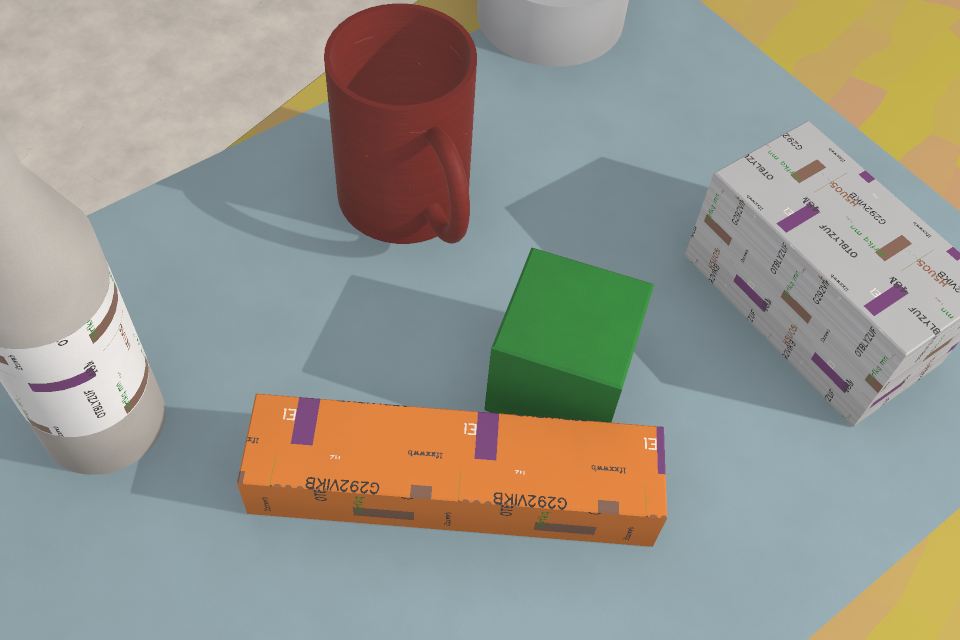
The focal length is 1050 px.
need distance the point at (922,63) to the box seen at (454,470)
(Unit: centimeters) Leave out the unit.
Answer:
44
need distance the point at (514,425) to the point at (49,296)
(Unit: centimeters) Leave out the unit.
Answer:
21
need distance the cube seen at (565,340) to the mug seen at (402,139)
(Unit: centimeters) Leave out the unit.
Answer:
13
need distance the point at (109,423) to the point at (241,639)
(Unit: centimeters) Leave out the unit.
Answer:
11
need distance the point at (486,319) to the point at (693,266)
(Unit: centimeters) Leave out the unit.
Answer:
12
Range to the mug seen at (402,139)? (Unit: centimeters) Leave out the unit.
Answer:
52
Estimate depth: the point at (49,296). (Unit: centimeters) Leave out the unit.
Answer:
39
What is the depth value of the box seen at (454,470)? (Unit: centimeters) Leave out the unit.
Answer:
48
